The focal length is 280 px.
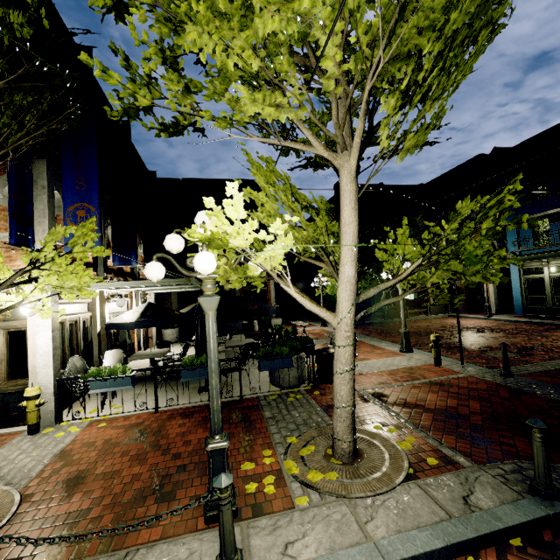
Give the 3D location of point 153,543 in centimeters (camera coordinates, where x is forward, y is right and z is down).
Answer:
(301, -136, 284)

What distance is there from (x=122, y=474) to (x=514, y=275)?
2359 centimetres

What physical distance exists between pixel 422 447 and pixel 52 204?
9.08 meters

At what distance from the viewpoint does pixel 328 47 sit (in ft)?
9.48

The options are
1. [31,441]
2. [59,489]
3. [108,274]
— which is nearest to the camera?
[59,489]

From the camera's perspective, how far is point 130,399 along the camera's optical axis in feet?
24.7

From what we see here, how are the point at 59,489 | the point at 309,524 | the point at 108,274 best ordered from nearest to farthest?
the point at 309,524 → the point at 59,489 → the point at 108,274

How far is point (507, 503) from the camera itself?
3.22 meters

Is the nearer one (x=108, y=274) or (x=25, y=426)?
(x=25, y=426)

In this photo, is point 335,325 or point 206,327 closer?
point 206,327

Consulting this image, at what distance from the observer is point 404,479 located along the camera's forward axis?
3725 millimetres

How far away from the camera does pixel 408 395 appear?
21.7ft

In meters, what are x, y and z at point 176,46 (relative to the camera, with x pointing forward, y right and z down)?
(3.13, -1.16, -2.60)

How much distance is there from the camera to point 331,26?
9.03 ft

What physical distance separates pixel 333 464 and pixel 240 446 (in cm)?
166

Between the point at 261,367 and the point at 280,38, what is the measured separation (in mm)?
6155

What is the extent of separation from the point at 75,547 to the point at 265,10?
5.96 metres

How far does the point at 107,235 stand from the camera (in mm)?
10117

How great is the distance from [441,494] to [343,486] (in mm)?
1172

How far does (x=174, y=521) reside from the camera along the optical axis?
131 inches

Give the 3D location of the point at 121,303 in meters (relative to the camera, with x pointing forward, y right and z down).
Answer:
(9.32, -5.29, 0.77)

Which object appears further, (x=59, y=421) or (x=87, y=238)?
(x=59, y=421)

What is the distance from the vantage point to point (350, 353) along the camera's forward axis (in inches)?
159
